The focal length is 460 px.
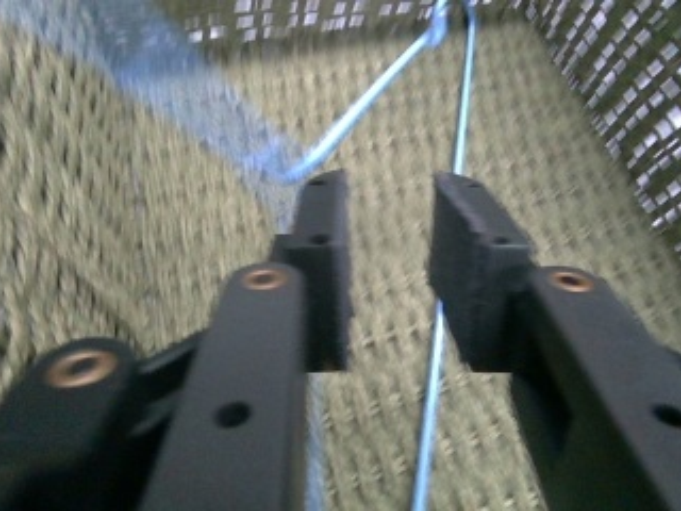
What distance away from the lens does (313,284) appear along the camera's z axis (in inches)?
3.42

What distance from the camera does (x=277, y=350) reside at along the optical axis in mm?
64

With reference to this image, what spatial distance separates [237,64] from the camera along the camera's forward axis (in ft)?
0.861

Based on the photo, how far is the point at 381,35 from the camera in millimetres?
278

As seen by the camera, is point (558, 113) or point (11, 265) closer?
point (11, 265)

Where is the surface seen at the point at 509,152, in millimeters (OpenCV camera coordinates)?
(92, -56, 247)

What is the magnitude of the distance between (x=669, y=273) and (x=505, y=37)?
6.67 inches

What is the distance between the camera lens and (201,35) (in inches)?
10.12

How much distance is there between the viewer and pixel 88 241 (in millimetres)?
165

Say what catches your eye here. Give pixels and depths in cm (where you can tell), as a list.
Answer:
- blue hanger wire [371, 101]
- basket floor [73, 245]: 15.2 cm

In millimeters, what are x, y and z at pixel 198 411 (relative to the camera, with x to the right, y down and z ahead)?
(-16, 18, 55)

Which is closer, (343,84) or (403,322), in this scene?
(403,322)

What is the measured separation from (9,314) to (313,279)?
0.241 feet

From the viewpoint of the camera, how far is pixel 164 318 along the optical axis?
203 mm

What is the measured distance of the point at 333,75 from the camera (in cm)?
26.3

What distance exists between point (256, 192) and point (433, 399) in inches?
5.03

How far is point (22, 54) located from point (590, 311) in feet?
0.556

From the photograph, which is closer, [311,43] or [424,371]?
[424,371]
